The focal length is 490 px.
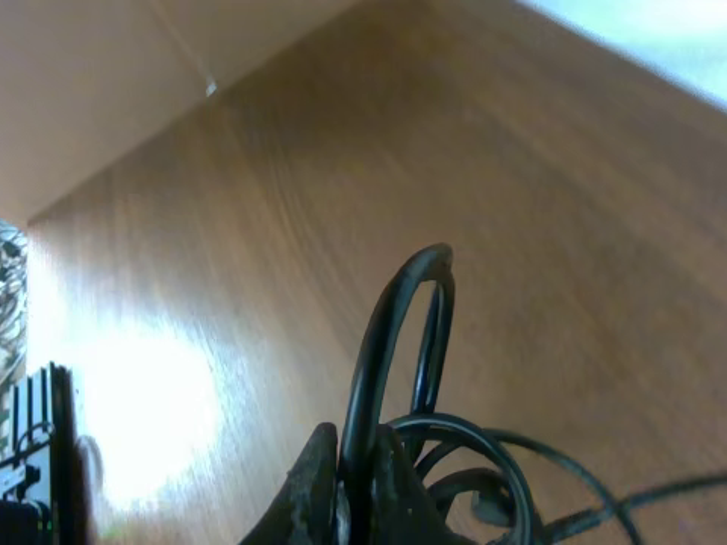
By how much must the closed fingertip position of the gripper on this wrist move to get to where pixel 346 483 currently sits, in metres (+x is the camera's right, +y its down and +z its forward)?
(-0.001, -0.004, -0.024)

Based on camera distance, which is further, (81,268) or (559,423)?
(81,268)

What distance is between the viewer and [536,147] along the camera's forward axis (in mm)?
523

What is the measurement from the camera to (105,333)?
1.986 ft

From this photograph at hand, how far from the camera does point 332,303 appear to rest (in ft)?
1.667

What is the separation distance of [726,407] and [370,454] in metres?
0.370

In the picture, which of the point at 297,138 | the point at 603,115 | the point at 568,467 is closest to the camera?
the point at 568,467

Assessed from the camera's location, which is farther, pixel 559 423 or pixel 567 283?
pixel 567 283

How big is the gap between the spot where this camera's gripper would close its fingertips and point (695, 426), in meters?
0.348

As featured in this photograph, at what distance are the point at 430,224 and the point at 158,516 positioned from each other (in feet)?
1.265

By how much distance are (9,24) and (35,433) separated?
1.705 feet

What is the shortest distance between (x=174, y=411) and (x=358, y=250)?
254 mm

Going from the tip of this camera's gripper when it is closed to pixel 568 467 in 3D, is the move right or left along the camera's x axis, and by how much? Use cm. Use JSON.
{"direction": "right", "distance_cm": 15.0}

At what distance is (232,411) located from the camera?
0.482 meters

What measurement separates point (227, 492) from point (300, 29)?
698mm

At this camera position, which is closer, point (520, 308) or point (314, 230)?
point (520, 308)

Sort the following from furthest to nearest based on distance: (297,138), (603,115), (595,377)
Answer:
(297,138), (603,115), (595,377)

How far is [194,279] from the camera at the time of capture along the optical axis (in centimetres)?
59.9

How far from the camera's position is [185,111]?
80.6 centimetres

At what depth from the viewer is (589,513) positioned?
1.106ft

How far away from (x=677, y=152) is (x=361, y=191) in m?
0.322

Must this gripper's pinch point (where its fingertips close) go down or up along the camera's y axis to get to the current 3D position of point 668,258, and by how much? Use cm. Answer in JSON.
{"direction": "up", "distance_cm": 4.7}

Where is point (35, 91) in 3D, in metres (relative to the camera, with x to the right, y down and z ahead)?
(-0.470, -0.259, 0.692)

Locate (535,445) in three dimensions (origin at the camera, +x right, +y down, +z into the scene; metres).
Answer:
(0.130, 0.131, 0.372)

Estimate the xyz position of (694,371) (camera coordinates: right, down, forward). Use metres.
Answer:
(0.243, 0.073, 0.361)

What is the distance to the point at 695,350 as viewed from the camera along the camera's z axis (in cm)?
36.8

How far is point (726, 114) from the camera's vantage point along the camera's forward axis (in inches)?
18.30
